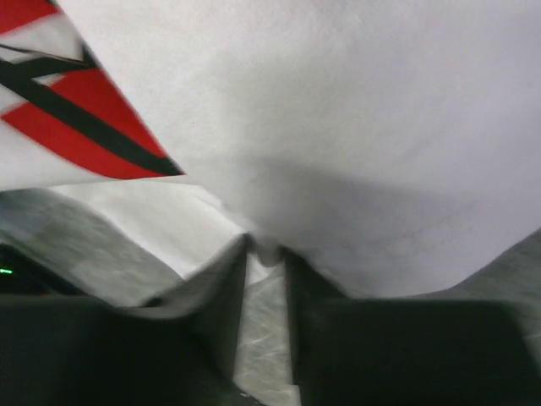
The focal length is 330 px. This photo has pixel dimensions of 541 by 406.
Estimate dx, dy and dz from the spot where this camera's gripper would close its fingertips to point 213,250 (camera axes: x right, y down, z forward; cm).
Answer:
(-3.0, 0.9, 3.5)

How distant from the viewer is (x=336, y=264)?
147mm

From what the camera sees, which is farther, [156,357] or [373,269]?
[373,269]

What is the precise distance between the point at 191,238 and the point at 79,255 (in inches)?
6.69

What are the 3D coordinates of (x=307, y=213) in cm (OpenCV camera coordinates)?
(1.2, 0.5, 13.2)

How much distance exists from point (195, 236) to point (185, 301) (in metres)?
0.110

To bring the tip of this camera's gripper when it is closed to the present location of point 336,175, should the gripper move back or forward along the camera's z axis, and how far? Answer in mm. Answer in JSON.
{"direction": "back", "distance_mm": 35}

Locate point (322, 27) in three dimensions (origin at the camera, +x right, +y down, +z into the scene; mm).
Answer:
(12, -46, 88)

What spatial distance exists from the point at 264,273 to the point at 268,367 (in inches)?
4.51

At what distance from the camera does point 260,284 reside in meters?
0.182

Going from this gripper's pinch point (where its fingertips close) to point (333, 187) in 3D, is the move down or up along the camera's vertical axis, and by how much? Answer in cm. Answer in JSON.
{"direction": "up", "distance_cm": 2.4}

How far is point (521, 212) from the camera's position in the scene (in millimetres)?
96

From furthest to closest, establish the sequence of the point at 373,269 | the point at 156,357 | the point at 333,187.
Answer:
the point at 373,269 > the point at 333,187 > the point at 156,357

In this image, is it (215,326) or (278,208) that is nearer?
(215,326)

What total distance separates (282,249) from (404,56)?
0.075 m

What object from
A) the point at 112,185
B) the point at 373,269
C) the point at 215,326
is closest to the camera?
the point at 215,326

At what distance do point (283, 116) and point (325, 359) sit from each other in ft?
0.282

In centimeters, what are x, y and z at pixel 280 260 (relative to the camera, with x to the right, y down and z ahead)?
(0.1, 2.8, 15.9)

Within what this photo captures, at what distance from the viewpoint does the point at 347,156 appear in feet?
0.358

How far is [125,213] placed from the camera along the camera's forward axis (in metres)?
0.207

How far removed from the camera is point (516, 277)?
108mm

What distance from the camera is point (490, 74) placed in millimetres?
81

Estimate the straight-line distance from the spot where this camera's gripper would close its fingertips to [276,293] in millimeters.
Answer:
45

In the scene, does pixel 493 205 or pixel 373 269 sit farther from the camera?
pixel 373 269

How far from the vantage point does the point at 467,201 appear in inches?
4.03

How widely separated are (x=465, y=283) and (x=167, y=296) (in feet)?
0.341

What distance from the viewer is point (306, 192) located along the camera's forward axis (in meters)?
0.125
